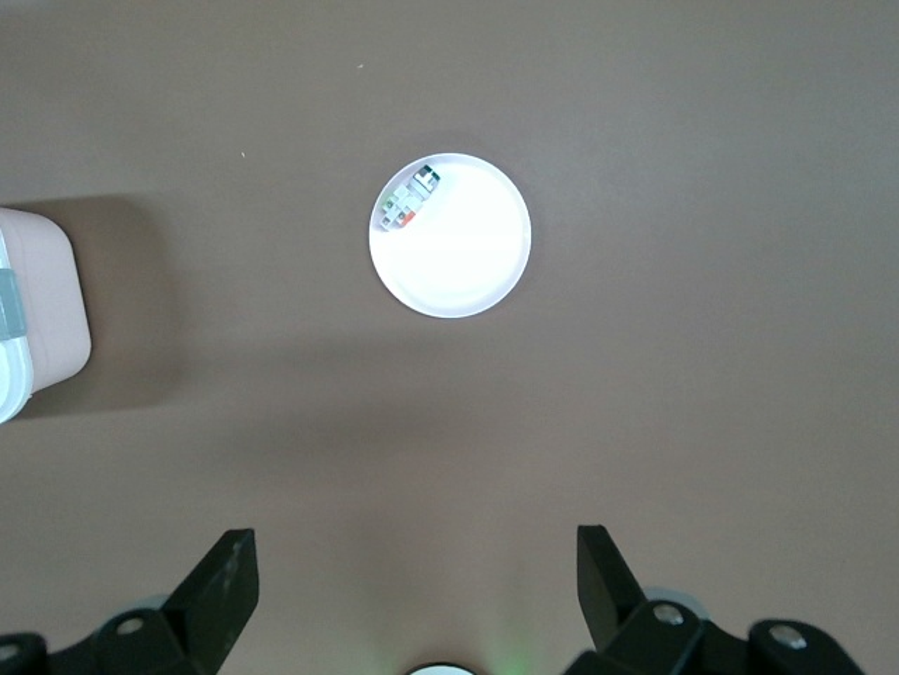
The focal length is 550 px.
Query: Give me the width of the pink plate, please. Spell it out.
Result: nineteen centimetres
